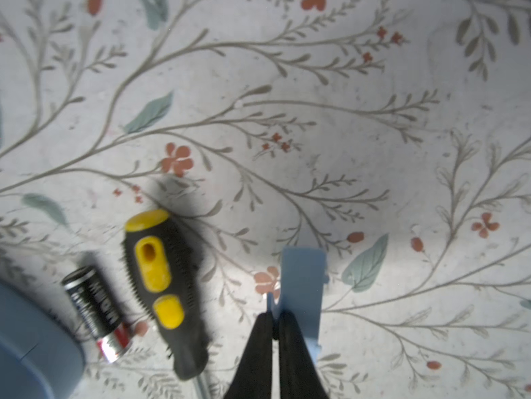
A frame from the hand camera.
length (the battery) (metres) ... 0.050
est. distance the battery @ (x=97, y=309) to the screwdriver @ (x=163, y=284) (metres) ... 0.052
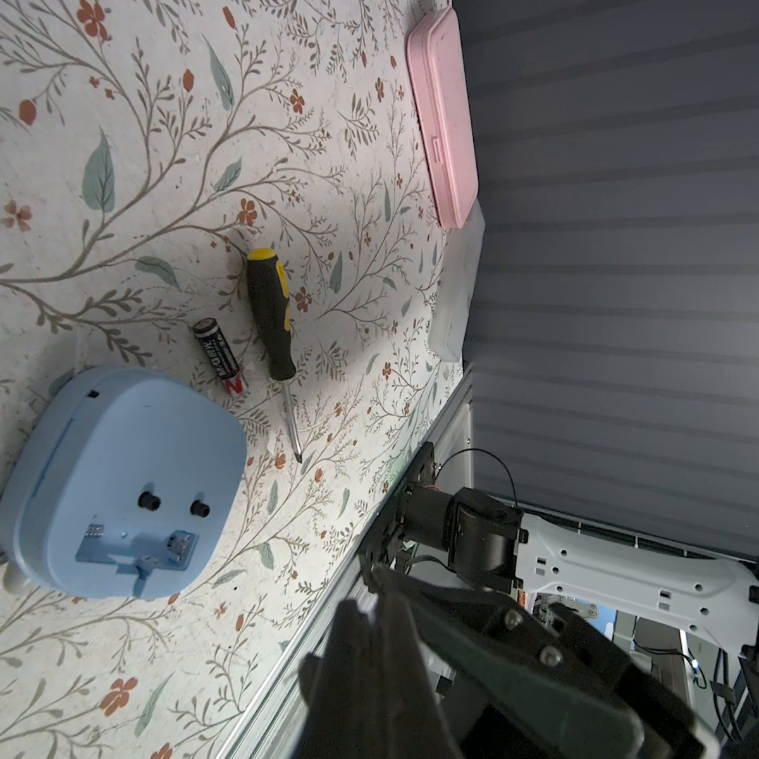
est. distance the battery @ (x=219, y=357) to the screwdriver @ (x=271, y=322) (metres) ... 0.040
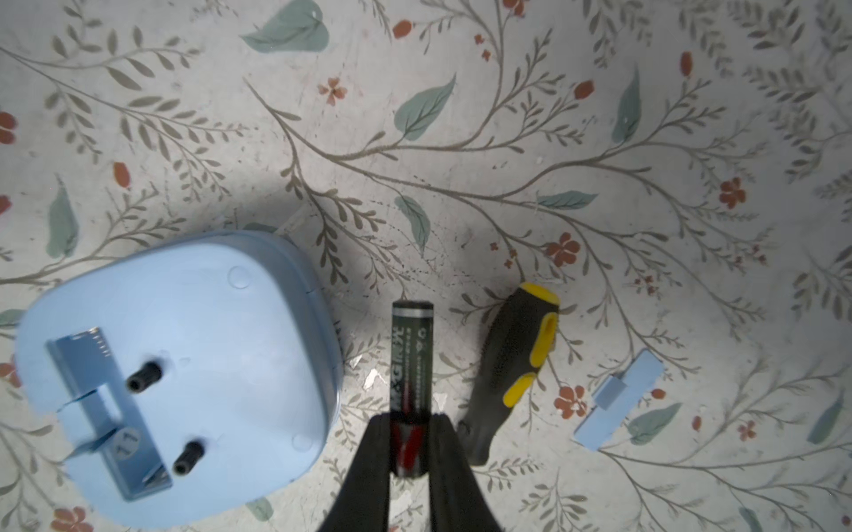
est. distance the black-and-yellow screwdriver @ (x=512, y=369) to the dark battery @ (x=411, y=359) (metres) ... 0.056
